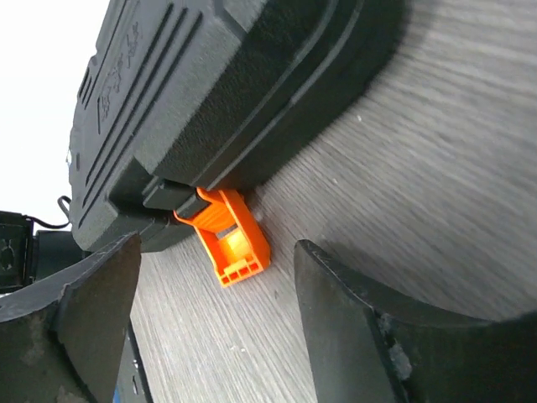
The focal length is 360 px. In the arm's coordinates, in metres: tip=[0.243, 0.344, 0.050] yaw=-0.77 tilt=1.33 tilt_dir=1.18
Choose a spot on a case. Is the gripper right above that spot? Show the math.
Case: at (221, 79)
Where the gripper would land: (283, 250)
Offset right in the image ≈ 0.042 m, after correcting for the viewing angle (in raw pixels, the point is left of the landing spot)
Offset up in the image ≈ 0.045 m
Image right, in the arm's axes = (cos(yaw), sin(yaw)) = (cos(-0.77), sin(-0.77)) = (0.718, -0.696)
Image up, in the arm's axes = (-sin(yaw), cos(yaw)) = (0.696, 0.718)
Move = offset right × image right + offset up × image up = 0.042 × (0.718, -0.696) + 0.045 × (0.696, 0.718) = (0.061, 0.003) m
New position = tip + move = (0.243, 0.344) + (0.061, 0.003) = (0.304, 0.347) m
Distance to move = √(0.061² + 0.003²) = 0.061 m
Lined up (within 0.02 m)? 0.061 ≥ 0.02, so no
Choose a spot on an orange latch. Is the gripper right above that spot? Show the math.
Orange latch: at (239, 249)
Where the gripper would land: (283, 250)
Offset right in the image ≈ -0.028 m
Offset up in the image ≈ 0.003 m
Image right, in the arm's axes = (cos(yaw), sin(yaw)) = (cos(-0.77), sin(-0.77)) = (0.718, -0.696)
Image up, in the arm's axes = (-sin(yaw), cos(yaw)) = (0.696, 0.718)
Move = offset right × image right + offset up × image up = -0.028 × (0.718, -0.696) + 0.003 × (0.696, 0.718) = (-0.018, 0.022) m
New position = tip + move = (0.243, 0.344) + (-0.018, 0.022) = (0.225, 0.366) m
Distance to move = √((-0.018)² + 0.022²) = 0.028 m
Lined up (within 0.02 m)? 0.028 ≥ 0.02, so no
